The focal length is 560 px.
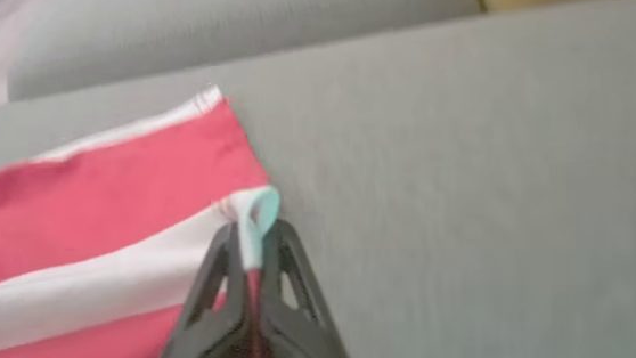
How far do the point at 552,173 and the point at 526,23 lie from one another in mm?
168

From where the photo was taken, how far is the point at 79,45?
62.1 centimetres

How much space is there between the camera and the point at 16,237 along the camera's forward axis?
0.885ft

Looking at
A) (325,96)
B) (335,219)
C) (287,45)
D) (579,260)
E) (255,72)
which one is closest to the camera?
(579,260)

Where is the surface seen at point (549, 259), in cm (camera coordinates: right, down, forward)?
(8.9, 3.1, 22.9)

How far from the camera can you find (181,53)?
60.5 centimetres

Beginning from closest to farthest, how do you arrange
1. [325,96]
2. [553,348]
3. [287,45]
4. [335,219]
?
[553,348]
[335,219]
[325,96]
[287,45]

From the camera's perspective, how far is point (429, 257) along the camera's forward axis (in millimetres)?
238

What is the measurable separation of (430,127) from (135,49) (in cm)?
41.8

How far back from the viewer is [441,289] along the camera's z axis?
0.739 feet

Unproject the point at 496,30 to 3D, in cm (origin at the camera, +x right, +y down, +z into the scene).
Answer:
(11.7, -9.9, 39.2)

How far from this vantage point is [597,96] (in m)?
0.307

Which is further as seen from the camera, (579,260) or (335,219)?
(335,219)

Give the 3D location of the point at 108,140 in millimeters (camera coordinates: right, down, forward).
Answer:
(-132, -24, 343)

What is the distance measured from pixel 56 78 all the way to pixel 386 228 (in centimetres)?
51.7

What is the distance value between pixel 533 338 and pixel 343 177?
11.6 centimetres

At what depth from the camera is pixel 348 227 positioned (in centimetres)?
25.7

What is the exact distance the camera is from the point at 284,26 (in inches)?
23.37

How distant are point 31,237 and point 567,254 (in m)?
0.244

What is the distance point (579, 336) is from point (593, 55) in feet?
0.651

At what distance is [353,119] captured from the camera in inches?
12.76

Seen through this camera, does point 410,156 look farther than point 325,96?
No

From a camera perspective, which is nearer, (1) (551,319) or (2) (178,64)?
(1) (551,319)
